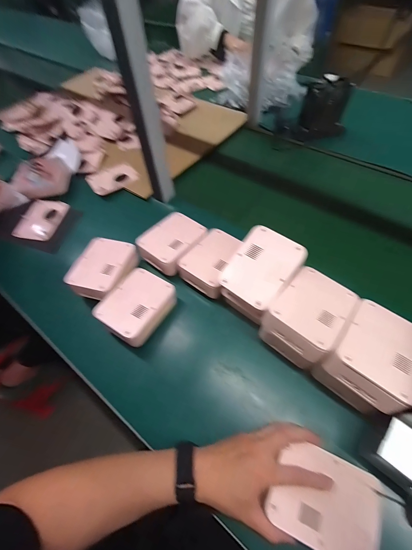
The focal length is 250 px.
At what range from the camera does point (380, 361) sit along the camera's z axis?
1.047ft

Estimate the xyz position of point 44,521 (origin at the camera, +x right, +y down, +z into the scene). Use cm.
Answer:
(-18.0, 27.4, 28.1)

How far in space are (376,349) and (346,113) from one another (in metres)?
0.742

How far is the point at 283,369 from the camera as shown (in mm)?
445

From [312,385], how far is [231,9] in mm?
1446

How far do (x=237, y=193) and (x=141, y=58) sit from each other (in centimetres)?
33.6

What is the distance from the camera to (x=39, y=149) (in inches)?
32.38

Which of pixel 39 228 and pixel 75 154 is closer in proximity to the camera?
pixel 39 228

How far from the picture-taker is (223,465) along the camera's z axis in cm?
31.8

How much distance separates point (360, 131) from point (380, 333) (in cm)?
69.1

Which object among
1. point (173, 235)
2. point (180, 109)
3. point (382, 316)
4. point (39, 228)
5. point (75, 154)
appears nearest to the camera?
point (382, 316)

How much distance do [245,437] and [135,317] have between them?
253mm

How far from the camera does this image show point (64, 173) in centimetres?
69.6

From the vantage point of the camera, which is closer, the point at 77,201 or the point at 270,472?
the point at 270,472

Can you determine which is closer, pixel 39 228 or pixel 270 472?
pixel 270 472

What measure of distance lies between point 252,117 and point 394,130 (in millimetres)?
406

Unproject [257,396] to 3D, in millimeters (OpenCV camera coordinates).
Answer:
(87, 204, 424)

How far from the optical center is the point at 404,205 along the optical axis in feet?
2.362

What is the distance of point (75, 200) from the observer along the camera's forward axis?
26.76 inches

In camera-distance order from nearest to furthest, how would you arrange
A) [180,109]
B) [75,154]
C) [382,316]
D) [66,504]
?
[66,504]
[382,316]
[75,154]
[180,109]

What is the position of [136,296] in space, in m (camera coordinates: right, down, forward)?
(-0.131, 0.041, 0.474)

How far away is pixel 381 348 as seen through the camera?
1.085 ft

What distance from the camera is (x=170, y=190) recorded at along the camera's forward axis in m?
0.644
